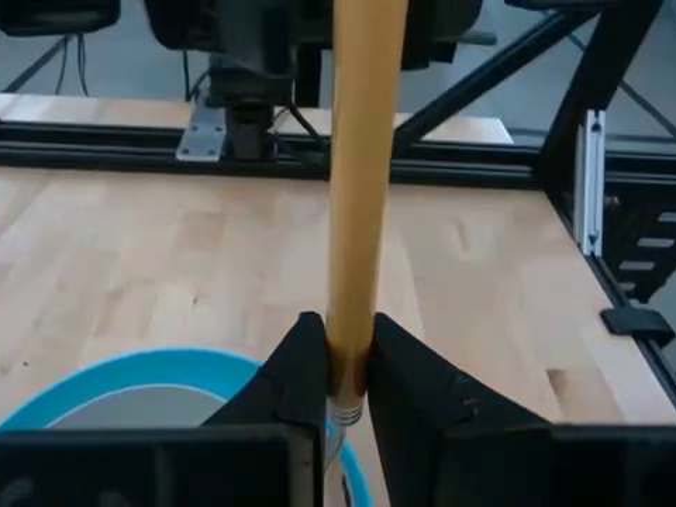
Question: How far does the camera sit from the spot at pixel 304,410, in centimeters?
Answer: 6.1 centimeters.

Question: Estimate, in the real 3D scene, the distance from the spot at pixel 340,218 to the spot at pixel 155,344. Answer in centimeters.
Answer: 33.2 centimeters.

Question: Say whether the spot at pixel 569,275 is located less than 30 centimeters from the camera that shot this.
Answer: No.

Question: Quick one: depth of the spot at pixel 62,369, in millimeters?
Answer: 335 millimeters.

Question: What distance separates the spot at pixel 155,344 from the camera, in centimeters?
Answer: 36.1 centimeters.

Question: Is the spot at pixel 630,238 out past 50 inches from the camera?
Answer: No.

